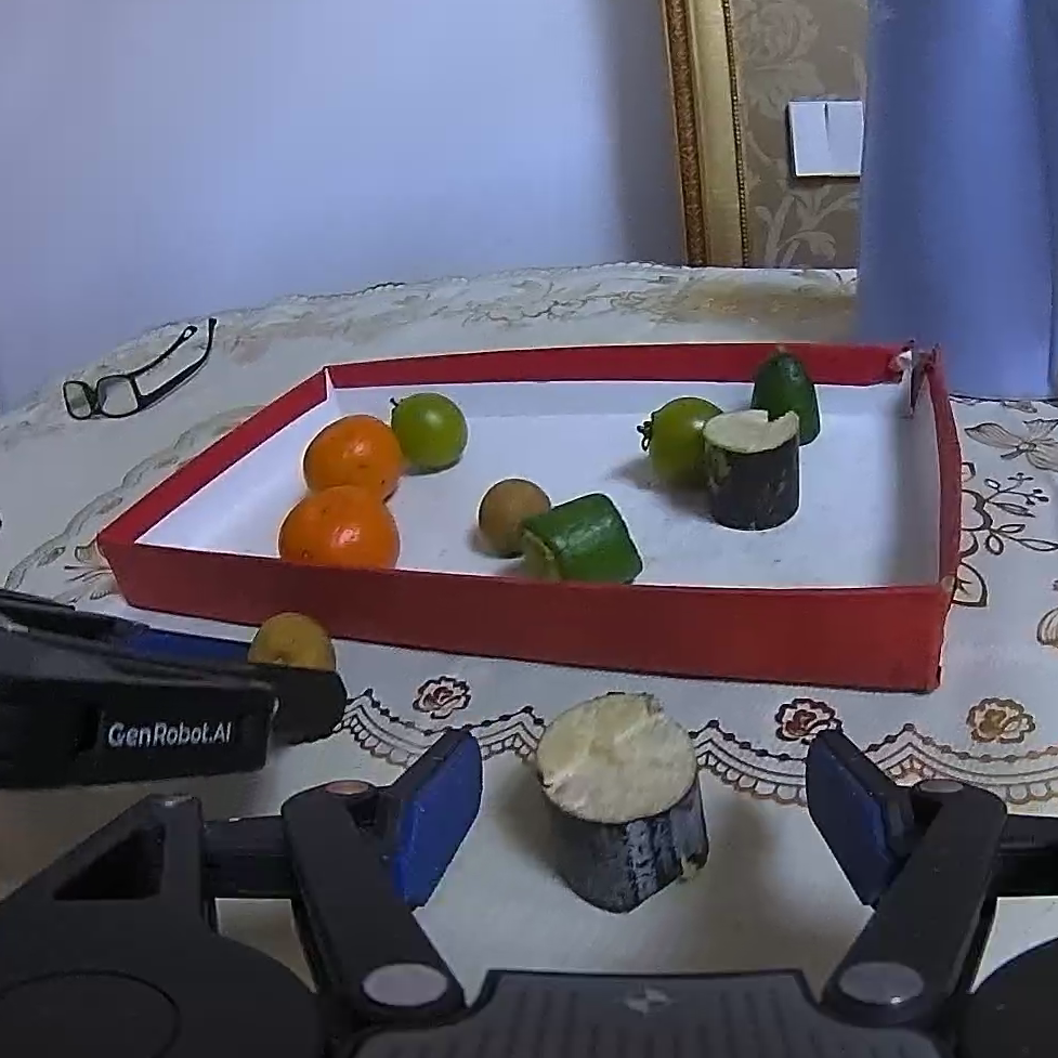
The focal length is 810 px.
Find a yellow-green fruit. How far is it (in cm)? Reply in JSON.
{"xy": [500, 541], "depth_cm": 28.7}
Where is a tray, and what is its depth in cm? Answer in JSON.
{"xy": [837, 596], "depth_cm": 19.9}
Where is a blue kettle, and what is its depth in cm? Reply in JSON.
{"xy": [993, 248], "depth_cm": 34.5}
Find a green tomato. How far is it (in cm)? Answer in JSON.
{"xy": [428, 425], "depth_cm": 34.2}
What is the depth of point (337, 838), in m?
0.08
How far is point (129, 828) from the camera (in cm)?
7.5
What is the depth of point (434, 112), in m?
0.90
